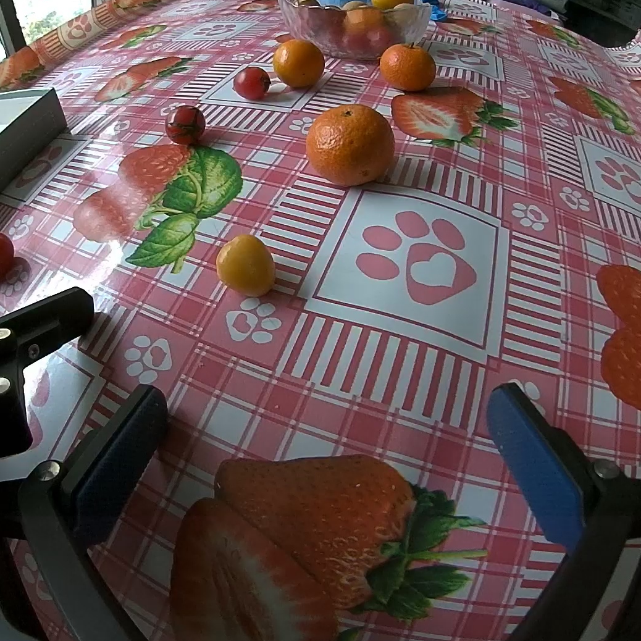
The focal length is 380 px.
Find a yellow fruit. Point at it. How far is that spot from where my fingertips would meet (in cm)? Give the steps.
Where the fingertips would meet: pixel (328, 386), depth ≈ 12.9 cm
Yellow fruit: pixel (246, 265), depth ≈ 12.7 cm
Ahead = object depth - fingertip depth = 12.7 - 12.9 = -0.2 cm
Right of the fingertips ≈ -2.8 cm
Down from the fingertips ≈ -4.2 cm
Total distance = √(ahead² + right² + down²) = √((-0.2)² + (-2.8)² + (-4.2)²) = 5.1 cm
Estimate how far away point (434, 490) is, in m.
0.098
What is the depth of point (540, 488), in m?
0.069
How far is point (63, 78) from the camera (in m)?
0.303
